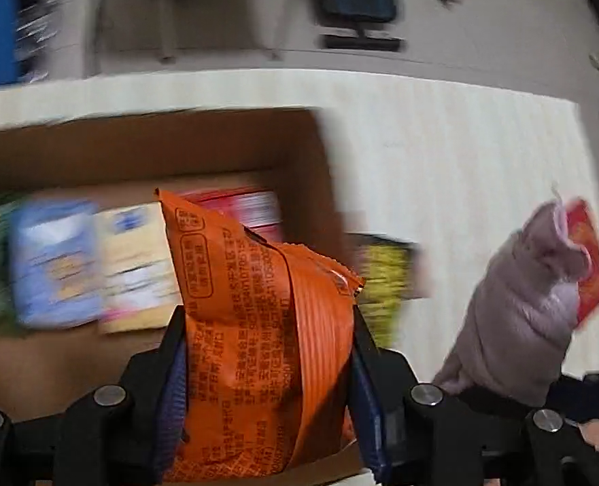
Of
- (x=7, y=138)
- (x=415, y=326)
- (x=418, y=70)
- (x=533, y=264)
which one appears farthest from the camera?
(x=418, y=70)

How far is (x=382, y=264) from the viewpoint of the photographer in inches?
14.77

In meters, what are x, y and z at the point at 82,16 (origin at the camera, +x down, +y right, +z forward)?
(-0.433, -0.416, 0.631)

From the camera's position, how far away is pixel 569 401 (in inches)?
5.99

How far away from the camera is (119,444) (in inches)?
2.74

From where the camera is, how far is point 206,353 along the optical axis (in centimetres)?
11.6

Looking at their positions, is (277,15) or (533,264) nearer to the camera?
(533,264)

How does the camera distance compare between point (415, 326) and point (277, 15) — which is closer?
point (415, 326)

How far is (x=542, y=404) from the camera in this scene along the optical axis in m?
0.15

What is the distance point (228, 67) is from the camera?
112.3 centimetres

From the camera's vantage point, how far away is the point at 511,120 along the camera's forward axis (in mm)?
471

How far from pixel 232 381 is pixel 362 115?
1.162 feet

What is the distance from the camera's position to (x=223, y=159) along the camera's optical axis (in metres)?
0.32

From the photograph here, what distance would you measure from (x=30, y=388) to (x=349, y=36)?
131.1cm

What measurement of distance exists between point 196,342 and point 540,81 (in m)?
1.90

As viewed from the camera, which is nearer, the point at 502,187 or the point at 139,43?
the point at 502,187

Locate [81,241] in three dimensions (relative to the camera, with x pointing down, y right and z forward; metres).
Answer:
(0.001, -0.168, 0.290)

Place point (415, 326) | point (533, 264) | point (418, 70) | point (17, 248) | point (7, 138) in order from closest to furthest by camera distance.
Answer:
point (533, 264), point (7, 138), point (17, 248), point (415, 326), point (418, 70)

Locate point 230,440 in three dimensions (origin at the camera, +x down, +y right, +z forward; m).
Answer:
(0.057, -0.019, 0.108)

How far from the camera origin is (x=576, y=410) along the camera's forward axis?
14.8cm

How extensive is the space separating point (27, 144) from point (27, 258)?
91 mm

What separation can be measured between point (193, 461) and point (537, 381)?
0.13 metres

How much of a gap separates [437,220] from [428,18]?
1.31m
